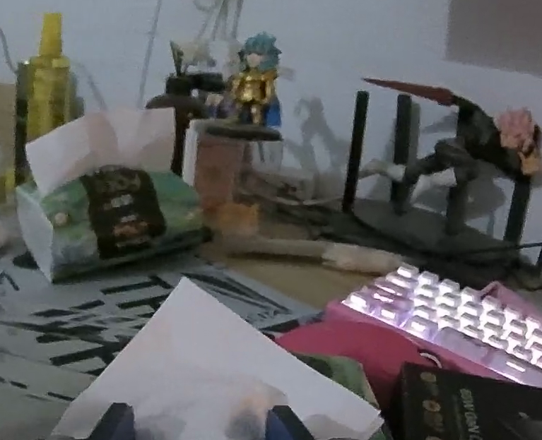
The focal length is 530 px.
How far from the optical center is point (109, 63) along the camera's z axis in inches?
41.76

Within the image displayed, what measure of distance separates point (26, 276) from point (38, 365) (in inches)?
5.04

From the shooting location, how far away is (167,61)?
3.111 feet

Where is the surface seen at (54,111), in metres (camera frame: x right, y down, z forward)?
(-0.199, -0.107, 0.462)

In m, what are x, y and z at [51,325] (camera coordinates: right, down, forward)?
(-0.138, 0.065, 0.309)

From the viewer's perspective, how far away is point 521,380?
10.80 inches

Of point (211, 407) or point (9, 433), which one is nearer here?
point (211, 407)

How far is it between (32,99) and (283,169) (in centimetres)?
40.6

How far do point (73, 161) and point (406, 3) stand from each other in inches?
18.89

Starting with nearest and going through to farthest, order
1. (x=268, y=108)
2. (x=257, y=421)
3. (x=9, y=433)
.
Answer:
(x=257, y=421)
(x=9, y=433)
(x=268, y=108)

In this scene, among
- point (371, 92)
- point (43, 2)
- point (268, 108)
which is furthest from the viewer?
point (43, 2)

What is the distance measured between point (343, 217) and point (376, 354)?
31.2 cm

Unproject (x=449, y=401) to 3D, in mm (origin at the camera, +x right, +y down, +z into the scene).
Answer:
(83, 80, 223)

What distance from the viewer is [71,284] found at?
14.62 inches

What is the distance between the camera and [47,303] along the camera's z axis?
0.336 metres

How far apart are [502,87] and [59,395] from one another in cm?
56.4

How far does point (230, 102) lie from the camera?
20.41 inches

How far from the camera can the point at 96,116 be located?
392 millimetres

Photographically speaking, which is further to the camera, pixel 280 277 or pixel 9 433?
pixel 280 277

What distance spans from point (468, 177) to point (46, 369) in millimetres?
459

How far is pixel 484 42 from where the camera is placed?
0.580 m

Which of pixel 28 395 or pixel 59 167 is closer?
pixel 28 395

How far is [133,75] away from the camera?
1.016 metres
